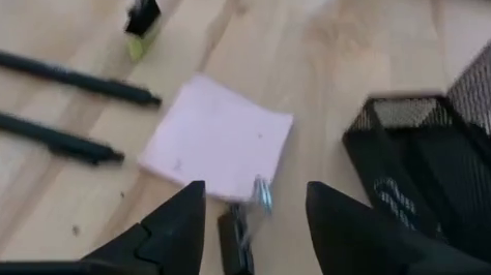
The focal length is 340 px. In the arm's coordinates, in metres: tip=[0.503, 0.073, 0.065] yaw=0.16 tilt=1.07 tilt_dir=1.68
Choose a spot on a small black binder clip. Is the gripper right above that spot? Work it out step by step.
Small black binder clip: at (236, 230)
Where the gripper would land: (234, 258)
Offset right in the image ≈ 0.001 m
Offset up in the image ≈ 0.013 m
Image right, in the arm's axes = (cos(yaw), sin(yaw)) = (cos(0.16), sin(0.16)) = (0.987, 0.159)
Image up, in the arm's axes = (-sin(yaw), cos(yaw)) = (-0.159, 0.987)
Move = offset right * image right + offset up * image up = 0.001 * (0.987, 0.159) + 0.013 * (-0.159, 0.987) = (-0.001, 0.013) m
Goal = tip + move = (0.503, 0.073) + (-0.001, 0.013) = (0.502, 0.086) m
Length of the move = sqrt((-0.001)^2 + 0.013^2) = 0.013 m
Lined up (within 0.02 m)? 0.013 < 0.02, so yes
